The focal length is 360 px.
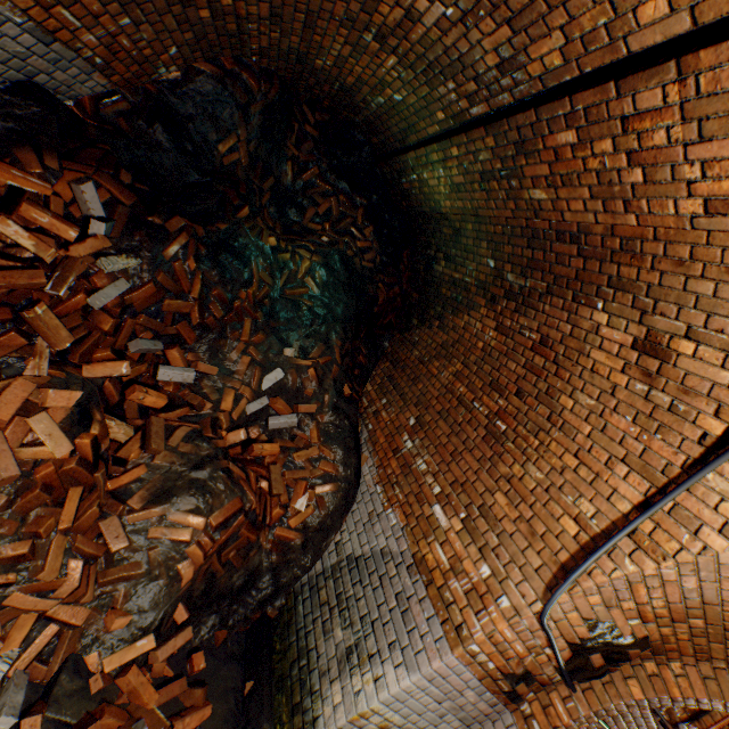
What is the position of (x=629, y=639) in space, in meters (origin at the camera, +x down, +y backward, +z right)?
(2.00, -2.66, 1.93)

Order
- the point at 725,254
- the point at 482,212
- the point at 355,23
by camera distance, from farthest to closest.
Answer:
the point at 482,212 → the point at 355,23 → the point at 725,254

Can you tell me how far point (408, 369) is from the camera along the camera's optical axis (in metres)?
5.53

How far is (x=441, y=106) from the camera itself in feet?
11.2

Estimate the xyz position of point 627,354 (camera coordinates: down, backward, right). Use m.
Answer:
(-0.07, -2.61, 1.88)

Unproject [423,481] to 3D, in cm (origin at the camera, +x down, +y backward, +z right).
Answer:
(126, -393, 63)

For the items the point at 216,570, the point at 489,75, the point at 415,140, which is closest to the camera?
the point at 489,75

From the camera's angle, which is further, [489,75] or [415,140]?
[415,140]

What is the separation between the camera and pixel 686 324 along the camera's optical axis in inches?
87.0

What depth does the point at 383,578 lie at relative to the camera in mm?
3355

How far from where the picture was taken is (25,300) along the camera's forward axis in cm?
237

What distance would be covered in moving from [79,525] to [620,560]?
12.1 feet

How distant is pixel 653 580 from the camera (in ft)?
7.61

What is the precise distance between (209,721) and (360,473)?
8.06ft

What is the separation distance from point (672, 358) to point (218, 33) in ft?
14.5

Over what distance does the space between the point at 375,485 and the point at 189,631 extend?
7.08ft

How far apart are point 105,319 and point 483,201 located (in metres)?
3.54

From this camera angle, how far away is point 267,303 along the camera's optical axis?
4.36 meters

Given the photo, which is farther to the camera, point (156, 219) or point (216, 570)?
point (216, 570)

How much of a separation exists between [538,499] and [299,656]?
2491mm

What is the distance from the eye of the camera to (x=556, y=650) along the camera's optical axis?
2.73m

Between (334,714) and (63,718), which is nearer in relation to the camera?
(63,718)

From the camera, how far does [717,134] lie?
159 centimetres
